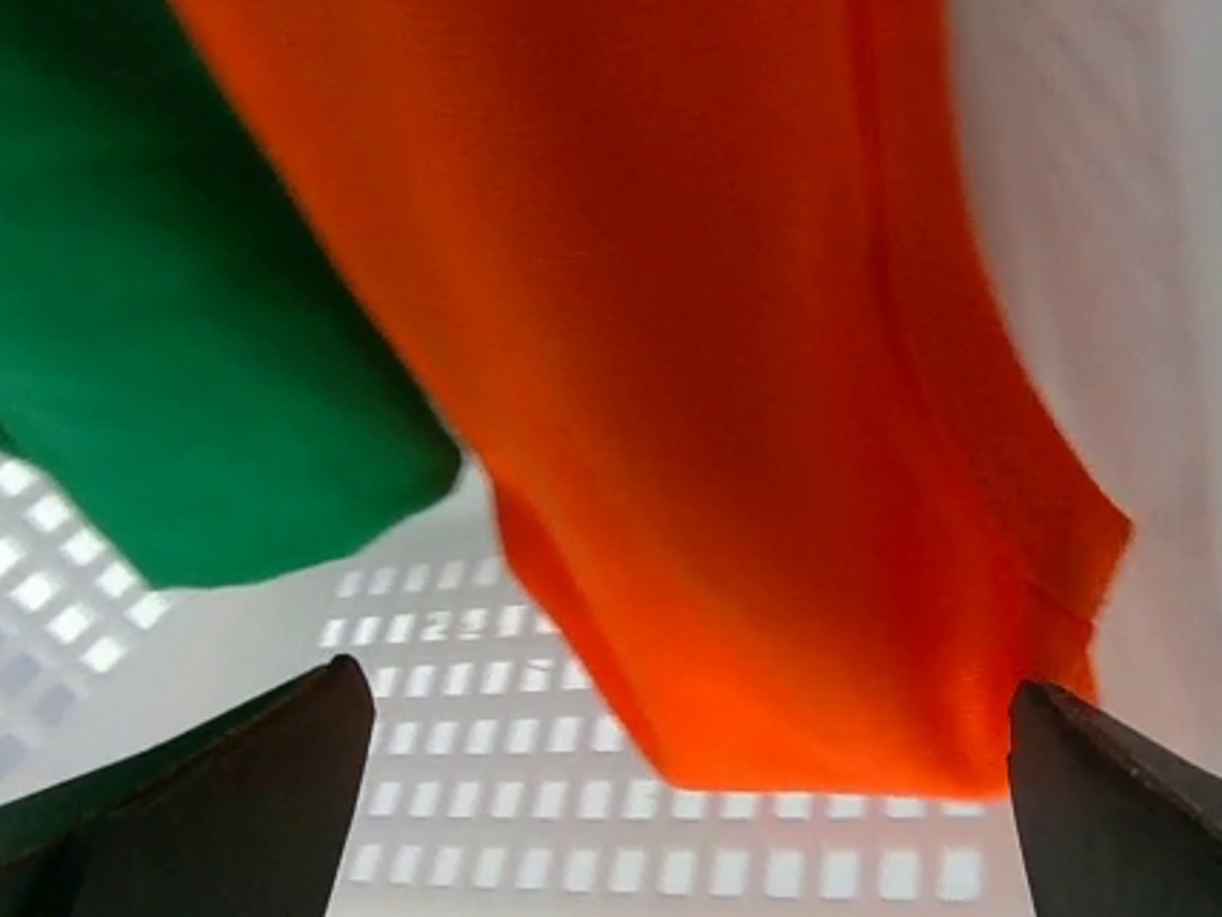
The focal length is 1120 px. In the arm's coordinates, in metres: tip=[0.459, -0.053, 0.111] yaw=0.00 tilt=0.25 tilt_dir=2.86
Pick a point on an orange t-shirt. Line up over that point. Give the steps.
Orange t-shirt: pixel (609, 138)
Where the gripper would land: (721, 626)
Error right in the image ~ -0.016 m
Error up in the image ~ 0.063 m
Image right, in the arm's axes = (cos(yaw), sin(yaw)) = (cos(0.00), sin(0.00)) = (1.000, 0.000)
Image up, in the arm's axes = (-sin(yaw), cos(yaw)) = (0.000, 1.000)
Move = error right * image right + error up * image up = -0.016 * (1.000, 0.000) + 0.063 * (0.000, 1.000) = (-0.016, 0.063) m
New position = tip + move = (0.459, -0.053) + (-0.016, 0.063) = (0.443, 0.010) m
Length of the move = sqrt((-0.016)**2 + 0.063**2) = 0.065 m
Lined up to begin with (within 0.02 m)? 0.065 >= 0.02, so no
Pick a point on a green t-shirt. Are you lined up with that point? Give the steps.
Green t-shirt: pixel (44, 181)
Where the gripper would land: (721, 626)
Error right in the image ~ -0.098 m
Error up in the image ~ 0.047 m
Image right, in the arm's axes = (cos(yaw), sin(yaw)) = (cos(0.00), sin(0.00)) = (1.000, 0.000)
Image up, in the arm's axes = (-sin(yaw), cos(yaw)) = (0.000, 1.000)
Move = error right * image right + error up * image up = -0.098 * (1.000, 0.000) + 0.047 * (0.000, 1.000) = (-0.098, 0.047) m
New position = tip + move = (0.459, -0.053) + (-0.098, 0.047) = (0.361, -0.006) m
Length of the move = sqrt((-0.098)**2 + 0.047**2) = 0.109 m
Lined up (within 0.02 m)? 0.109 >= 0.02, so no
